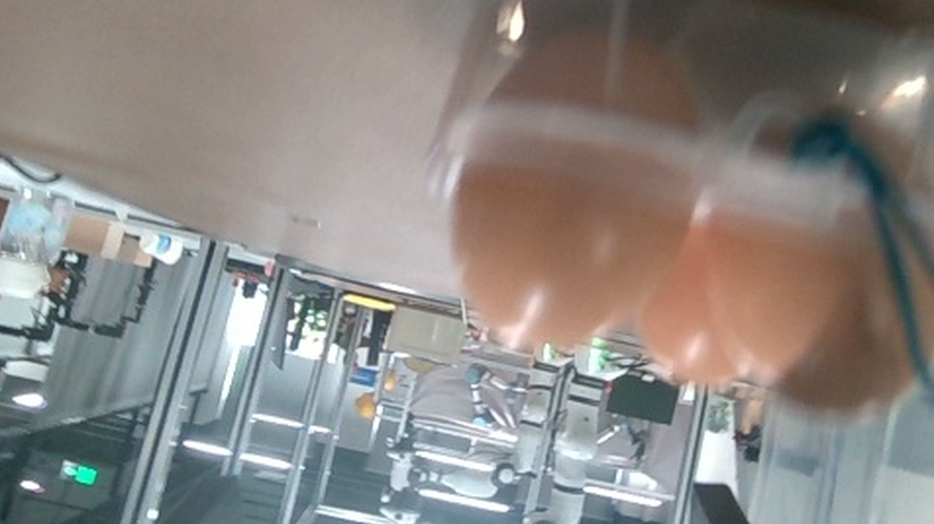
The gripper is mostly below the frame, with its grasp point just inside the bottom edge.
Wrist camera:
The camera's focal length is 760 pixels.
Where does the egg at (566, 228) sit relative to the end effector, in its frame, along all three axes, in mm? A rough figure will do. Say it as you would aloud.
Eighteen millimetres to the right, sixty-one millimetres up, seventeen millimetres back
